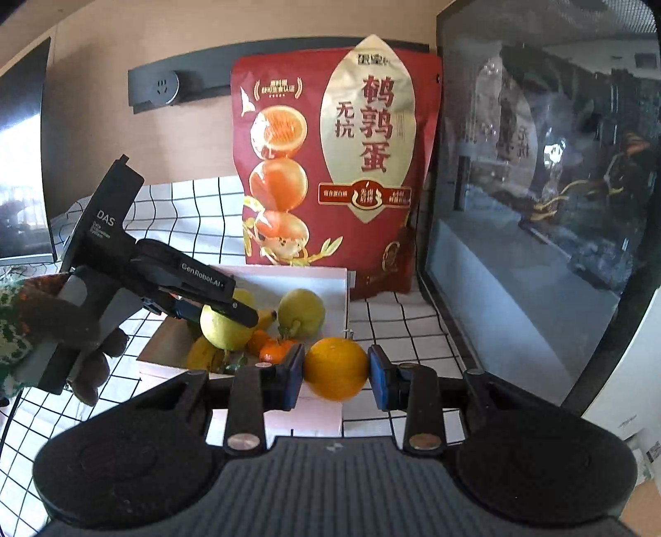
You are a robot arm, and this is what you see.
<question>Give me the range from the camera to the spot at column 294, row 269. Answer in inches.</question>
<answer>15.6in</answer>
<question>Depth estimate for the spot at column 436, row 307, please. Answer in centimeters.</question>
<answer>40.0cm</answer>
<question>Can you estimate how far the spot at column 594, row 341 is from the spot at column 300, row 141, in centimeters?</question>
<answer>35.6cm</answer>
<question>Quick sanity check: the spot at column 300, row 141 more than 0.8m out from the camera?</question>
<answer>no</answer>
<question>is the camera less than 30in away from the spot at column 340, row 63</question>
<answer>yes</answer>
